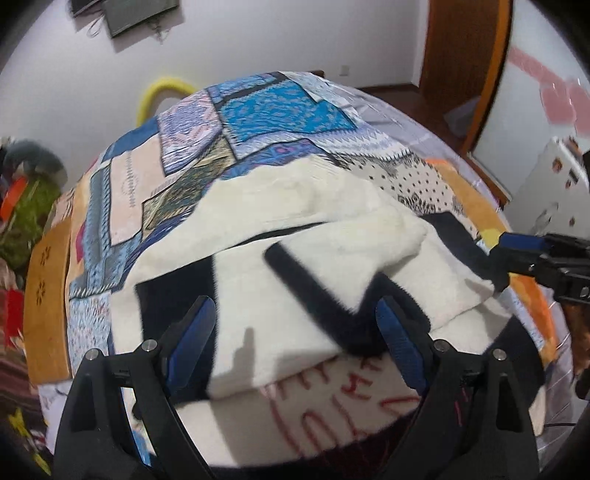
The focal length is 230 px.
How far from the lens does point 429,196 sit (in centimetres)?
33.7

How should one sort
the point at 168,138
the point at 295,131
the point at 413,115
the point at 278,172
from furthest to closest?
the point at 413,115 > the point at 168,138 > the point at 295,131 > the point at 278,172

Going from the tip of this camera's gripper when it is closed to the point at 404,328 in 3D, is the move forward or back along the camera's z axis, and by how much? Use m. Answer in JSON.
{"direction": "back", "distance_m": 0.049}

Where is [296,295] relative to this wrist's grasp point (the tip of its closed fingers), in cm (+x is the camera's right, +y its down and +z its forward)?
(0.1, 1.1, 5.0)

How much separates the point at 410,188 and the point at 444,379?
0.346 metres

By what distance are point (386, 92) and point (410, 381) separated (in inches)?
90.14

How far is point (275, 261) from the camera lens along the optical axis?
19.8cm

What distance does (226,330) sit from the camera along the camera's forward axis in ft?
0.566

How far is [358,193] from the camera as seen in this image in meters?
0.271

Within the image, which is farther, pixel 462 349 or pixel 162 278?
pixel 162 278

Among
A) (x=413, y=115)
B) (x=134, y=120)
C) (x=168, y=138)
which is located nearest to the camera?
(x=168, y=138)

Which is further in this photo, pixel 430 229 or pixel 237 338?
pixel 430 229

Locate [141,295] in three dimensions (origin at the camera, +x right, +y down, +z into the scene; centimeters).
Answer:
(-16.9, 6.3, 20.1)

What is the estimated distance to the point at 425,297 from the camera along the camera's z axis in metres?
0.164

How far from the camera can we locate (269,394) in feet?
0.433

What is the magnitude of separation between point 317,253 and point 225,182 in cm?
15.3

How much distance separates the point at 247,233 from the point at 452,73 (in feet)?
7.114

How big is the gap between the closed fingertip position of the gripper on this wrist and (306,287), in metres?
0.050

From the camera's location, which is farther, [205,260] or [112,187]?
[112,187]

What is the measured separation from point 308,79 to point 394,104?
1393 mm

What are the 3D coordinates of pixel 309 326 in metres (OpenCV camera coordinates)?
(0.010, 0.068, 0.166)

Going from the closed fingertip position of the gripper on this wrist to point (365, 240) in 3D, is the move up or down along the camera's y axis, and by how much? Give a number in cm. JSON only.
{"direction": "up", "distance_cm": 3.3}

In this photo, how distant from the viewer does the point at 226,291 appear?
0.192m

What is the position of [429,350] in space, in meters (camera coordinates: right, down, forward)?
(0.050, 0.042, 0.067)

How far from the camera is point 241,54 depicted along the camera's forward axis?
3.340 feet

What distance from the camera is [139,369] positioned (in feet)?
0.179

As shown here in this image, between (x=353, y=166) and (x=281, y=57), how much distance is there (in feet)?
4.495
